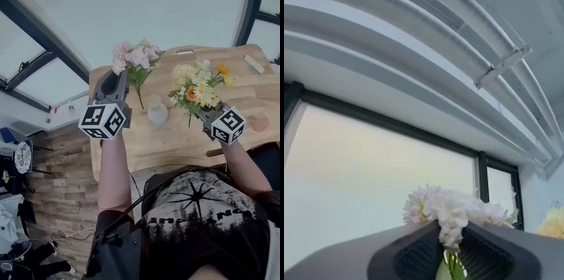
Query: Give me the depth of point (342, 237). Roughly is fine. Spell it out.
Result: Twenty-three inches
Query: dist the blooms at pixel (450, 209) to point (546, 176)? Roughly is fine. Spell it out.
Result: One hundred sixteen inches
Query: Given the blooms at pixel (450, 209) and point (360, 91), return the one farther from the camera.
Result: Point (360, 91)
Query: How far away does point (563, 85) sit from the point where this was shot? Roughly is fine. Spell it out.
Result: Sixty-six inches
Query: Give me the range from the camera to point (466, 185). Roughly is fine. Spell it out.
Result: Forty-five inches
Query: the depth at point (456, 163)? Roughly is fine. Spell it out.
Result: Forty-seven inches
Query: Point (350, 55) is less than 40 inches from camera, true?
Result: Yes
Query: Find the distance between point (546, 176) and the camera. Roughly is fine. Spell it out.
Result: Seventy-two inches
